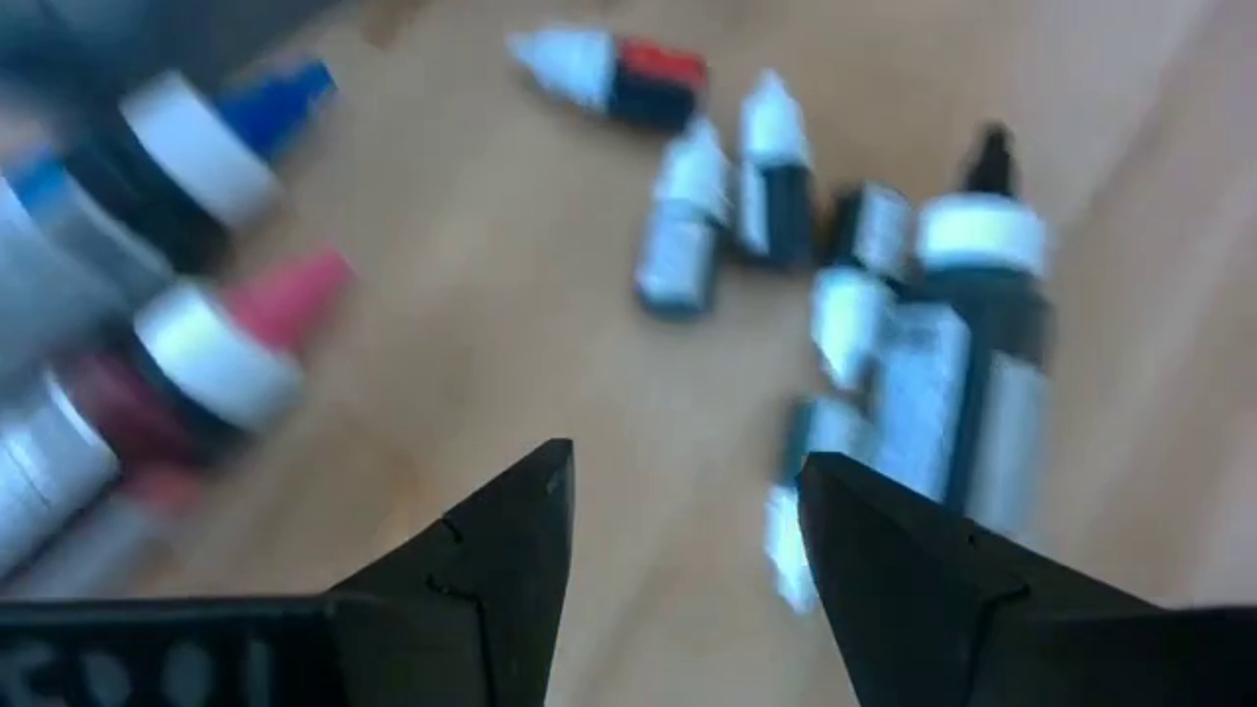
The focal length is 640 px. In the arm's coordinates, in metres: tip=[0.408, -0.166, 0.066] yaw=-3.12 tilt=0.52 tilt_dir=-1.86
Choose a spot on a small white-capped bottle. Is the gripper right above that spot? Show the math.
Small white-capped bottle: pixel (674, 277)
Going straight down, the gripper lands at: (642, 465)
Offset right in the picture ≈ 0.005 m
Offset up in the picture ≈ 0.043 m
Picture right, in the arm's axes = (cos(yaw), sin(yaw)) = (cos(-3.12), sin(-3.12)) = (-1.000, -0.022)
Picture up, in the arm's axes = (-sin(yaw), cos(yaw)) = (0.022, -1.000)
Move = offset right · picture right + offset up · picture up = 0.005 · (-1.000, -0.022) + 0.043 · (0.022, -1.000) = (-0.004, -0.043) m
Target = tip + move = (0.408, -0.166) + (-0.004, -0.043) = (0.404, -0.209) m
Length of the move = √((-0.004)² + (-0.043)²) = 0.043 m
Lined up (within 0.02 m)? 0.043 ≥ 0.02, so no
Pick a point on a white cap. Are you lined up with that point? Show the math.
White cap: pixel (984, 228)
Going straight down, the gripper lands at: (642, 465)
Offset right in the picture ≈ 0.072 m
Offset up in the picture ≈ 0.052 m
Picture right, in the arm's axes = (cos(yaw), sin(yaw)) = (cos(-3.12), sin(-3.12)) = (-1.000, -0.022)
Picture up, in the arm's axes = (-sin(yaw), cos(yaw)) = (0.022, -1.000)
Move = offset right · picture right + offset up · picture up = 0.072 · (-1.000, -0.022) + 0.052 · (0.022, -1.000) = (-0.071, -0.054) m
Target = tip + move = (0.408, -0.166) + (-0.071, -0.054) = (0.337, -0.220) m
Length of the move = √((-0.071)² + (-0.054)²) = 0.089 m
Lined up (within 0.02 m)? 0.089 ≥ 0.02, so no
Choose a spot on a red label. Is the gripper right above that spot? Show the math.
Red label: pixel (656, 61)
Going straight down, the gripper lands at: (642, 465)
Offset right in the picture ≈ 0.001 m
Offset up in the picture ≈ 0.097 m
Picture right, in the arm's axes = (cos(yaw), sin(yaw)) = (cos(-3.12), sin(-3.12)) = (-1.000, -0.022)
Picture up, in the arm's axes = (-sin(yaw), cos(yaw)) = (0.022, -1.000)
Move = offset right · picture right + offset up · picture up = 0.001 · (-1.000, -0.022) + 0.097 · (0.022, -1.000) = (0.001, -0.097) m
Target = tip + move = (0.408, -0.166) + (0.001, -0.097) = (0.409, -0.263) m
Length of the move = √(0.001² + (-0.097)²) = 0.097 m
Lined up (within 0.02 m)? 0.097 ≥ 0.02, so no
